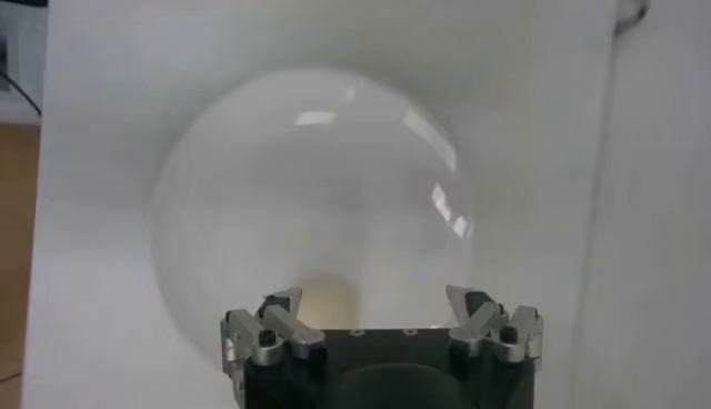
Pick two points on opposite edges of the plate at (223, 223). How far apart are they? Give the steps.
Real size ≈ 30.6 cm
Edges: (155, 236), (465, 178)
Size in the image = sqrt((465 - 155)^2 + (236 - 178)^2) = 315 px
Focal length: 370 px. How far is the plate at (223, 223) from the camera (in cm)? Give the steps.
Depth = focal length * real size / size in the image = 370 * 30.6 / 315 = 35.9 cm
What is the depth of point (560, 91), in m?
0.429
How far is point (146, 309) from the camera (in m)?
0.332
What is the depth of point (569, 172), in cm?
44.0
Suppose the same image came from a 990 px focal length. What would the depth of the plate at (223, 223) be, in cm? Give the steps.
Depth = focal length * real size / size in the image = 990 * 30.6 / 315 = 96.2 cm
